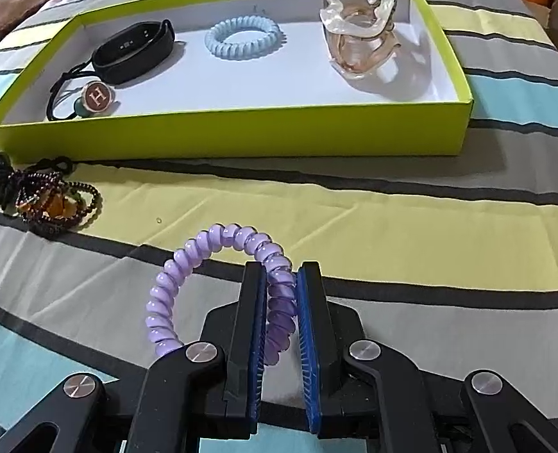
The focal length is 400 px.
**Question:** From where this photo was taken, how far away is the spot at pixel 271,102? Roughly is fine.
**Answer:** ~21 cm

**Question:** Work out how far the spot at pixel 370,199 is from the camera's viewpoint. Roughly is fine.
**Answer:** ~17 cm

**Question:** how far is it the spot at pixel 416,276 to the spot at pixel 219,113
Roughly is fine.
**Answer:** ~11 cm

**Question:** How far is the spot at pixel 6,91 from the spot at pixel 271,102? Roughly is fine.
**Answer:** ~18 cm

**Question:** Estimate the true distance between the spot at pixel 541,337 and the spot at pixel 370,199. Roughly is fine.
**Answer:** ~9 cm

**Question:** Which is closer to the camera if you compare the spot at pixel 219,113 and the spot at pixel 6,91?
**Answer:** the spot at pixel 219,113

